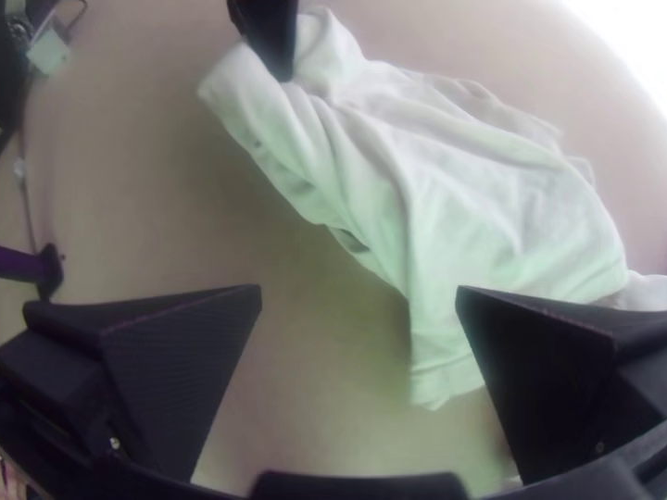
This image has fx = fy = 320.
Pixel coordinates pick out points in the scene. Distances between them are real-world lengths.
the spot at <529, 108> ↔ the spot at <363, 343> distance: 25 cm
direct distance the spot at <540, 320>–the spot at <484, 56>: 29 cm
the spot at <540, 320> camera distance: 6 cm
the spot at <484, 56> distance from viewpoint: 24 cm
